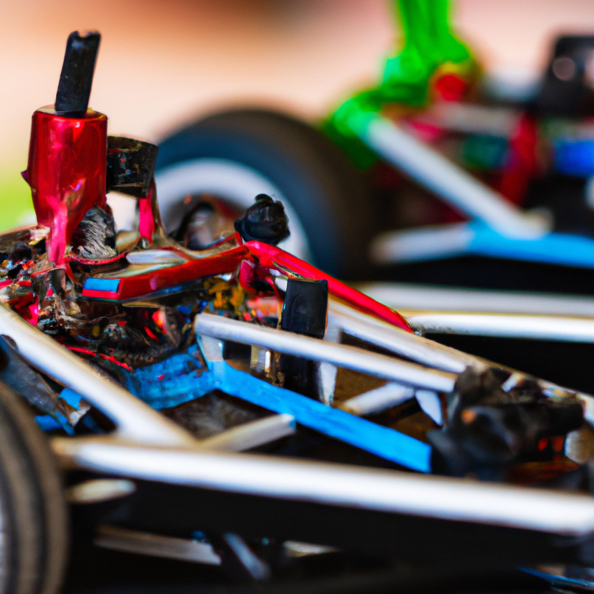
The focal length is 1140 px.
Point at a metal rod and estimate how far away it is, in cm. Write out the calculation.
Position in the image: (324, 352)
Opposite edges: (196, 321), (454, 383)
Apparent size = √((454 − 196)² + (383 − 321)²) = 265 px
Physical size ≈ 7.6 cm
Depth = focal length × physical size / apparent size = 1140 × 7.6 / 265 = 32.7 cm
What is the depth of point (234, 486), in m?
0.290
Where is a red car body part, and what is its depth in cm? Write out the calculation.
Position in the image: (246, 272)
Opposite edges: (87, 279), (408, 324)
Apparent size = √((408 − 87)² + (324 − 279)²) = 324 px
Physical size ≈ 9.9 cm
Depth = focal length × physical size / apparent size = 1140 × 9.9 / 324 = 34.8 cm
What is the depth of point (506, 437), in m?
0.298
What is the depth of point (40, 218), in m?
0.337
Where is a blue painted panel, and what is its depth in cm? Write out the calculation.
Position in the image: (273, 399)
Opposite edges: (126, 373), (430, 452)
Apparent size = √((430 − 126)² + (452 − 373)²) = 314 px
Physical size ≈ 9.5 cm
Depth = focal length × physical size / apparent size = 1140 × 9.5 / 314 = 34.5 cm
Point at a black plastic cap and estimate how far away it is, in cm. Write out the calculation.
Position in the image: (77, 74)
Opposite edges: (68, 116), (88, 33)
Apparent size = √((88 − 68)² + (116 − 33)²) = 85 px
Physical size ≈ 2.4 cm
Depth = focal length × physical size / apparent size = 1140 × 2.4 / 85 = 32.2 cm
